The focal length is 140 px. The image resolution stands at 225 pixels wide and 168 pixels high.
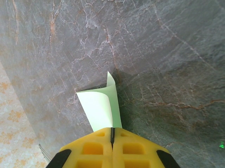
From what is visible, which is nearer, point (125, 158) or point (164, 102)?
point (125, 158)

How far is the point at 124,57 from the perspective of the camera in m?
0.093

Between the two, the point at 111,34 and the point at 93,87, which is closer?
the point at 111,34

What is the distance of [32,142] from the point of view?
2.134ft

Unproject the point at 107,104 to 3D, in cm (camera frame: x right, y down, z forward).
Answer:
(-0.6, 1.9, 11.7)

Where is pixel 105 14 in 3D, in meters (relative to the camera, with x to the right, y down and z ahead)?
(-0.006, -0.046, 0.091)

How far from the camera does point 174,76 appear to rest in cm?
7.3

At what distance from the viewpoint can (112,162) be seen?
0.055 meters

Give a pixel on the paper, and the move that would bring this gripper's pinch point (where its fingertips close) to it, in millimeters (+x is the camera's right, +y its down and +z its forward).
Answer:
(100,108), offset (-13, -10, 38)

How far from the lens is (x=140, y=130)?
4.28 inches

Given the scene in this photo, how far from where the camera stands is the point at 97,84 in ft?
0.414

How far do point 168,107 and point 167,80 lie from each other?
0.018 metres

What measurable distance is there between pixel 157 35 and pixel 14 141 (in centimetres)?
76.4

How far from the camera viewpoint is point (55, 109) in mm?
248

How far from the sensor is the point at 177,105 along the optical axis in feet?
0.256

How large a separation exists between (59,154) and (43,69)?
18.5 centimetres

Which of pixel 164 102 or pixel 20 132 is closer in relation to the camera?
pixel 164 102
